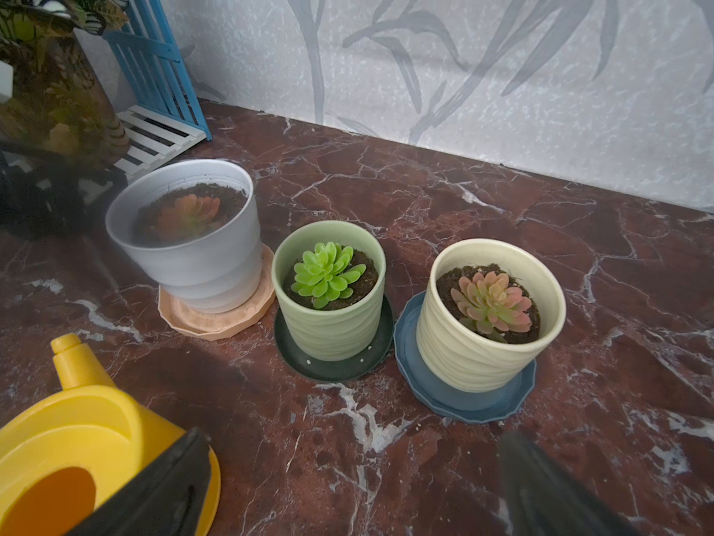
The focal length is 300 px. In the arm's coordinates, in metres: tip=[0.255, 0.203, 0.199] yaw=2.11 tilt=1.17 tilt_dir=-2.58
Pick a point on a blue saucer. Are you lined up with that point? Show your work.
Blue saucer: pixel (474, 408)
Spot straight below the gripper: (366, 504)
Error right in the picture: about 0.102 m
Error up in the picture: about 0.068 m
Picture right, in the arm's axes = (cos(yaw), sin(yaw)) = (cos(2.11), sin(2.11)) = (-0.513, 0.858)
Picture up, in the arm's axes = (-sin(yaw), cos(yaw)) = (-0.858, -0.513)
Move = error right * picture right + error up * picture up = 0.102 * (-0.513, 0.858) + 0.068 * (-0.858, -0.513) = (-0.111, 0.053) m
Target = tip + move = (0.255, 0.203) + (-0.111, 0.053) = (0.144, 0.256) m
Distance to move = sqrt((-0.111)^2 + 0.053^2) = 0.123 m
Lined up (within 0.02 m)? 0.123 >= 0.02, so no
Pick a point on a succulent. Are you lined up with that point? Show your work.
Succulent: pixel (322, 282)
Spot straight below the gripper: (366, 504)
Error right in the picture: about -0.035 m
Error up in the picture: about 0.144 m
Picture right, in the arm's axes = (cos(yaw), sin(yaw)) = (cos(2.11), sin(2.11)) = (-0.513, 0.858)
Picture up, in the arm's axes = (-sin(yaw), cos(yaw)) = (-0.858, -0.513)
Move = error right * picture right + error up * picture up = -0.035 * (-0.513, 0.858) + 0.144 * (-0.858, -0.513) = (-0.106, -0.104) m
Target = tip + move = (0.255, 0.203) + (-0.106, -0.104) = (0.149, 0.099) m
Distance to move = sqrt((-0.106)^2 + (-0.104)^2) = 0.148 m
Lined up (within 0.02 m)? 0.148 >= 0.02, so no
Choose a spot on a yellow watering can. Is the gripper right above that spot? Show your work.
Yellow watering can: pixel (72, 449)
Spot straight below the gripper: (366, 504)
Error right in the picture: about -0.156 m
Error up in the picture: about 0.012 m
Picture right, in the arm's axes = (cos(yaw), sin(yaw)) = (cos(2.11), sin(2.11)) = (-0.513, 0.858)
Picture up, in the arm's axes = (-sin(yaw), cos(yaw)) = (-0.858, -0.513)
Move = error right * picture right + error up * picture up = -0.156 * (-0.513, 0.858) + 0.012 * (-0.858, -0.513) = (0.070, -0.140) m
Target = tip + move = (0.255, 0.203) + (0.070, -0.140) = (0.325, 0.063) m
Distance to move = sqrt(0.070^2 + (-0.140)^2) = 0.157 m
Lined up (within 0.02 m)? 0.157 >= 0.02, so no
